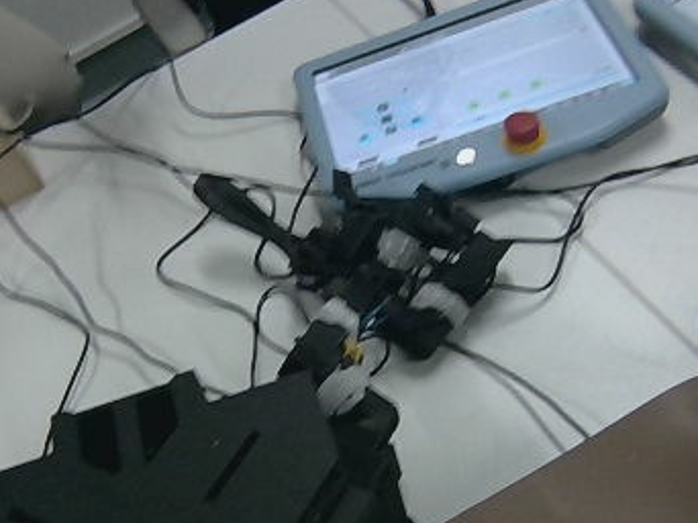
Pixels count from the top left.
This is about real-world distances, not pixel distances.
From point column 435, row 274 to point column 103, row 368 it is twenty-nine centimetres.
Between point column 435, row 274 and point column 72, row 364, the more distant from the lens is point column 72, row 364.
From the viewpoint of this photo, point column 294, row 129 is eighty-seven centimetres away.
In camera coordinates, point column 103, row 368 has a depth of seventy-seven centimetres.
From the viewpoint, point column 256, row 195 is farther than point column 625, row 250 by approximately thirteen centimetres.
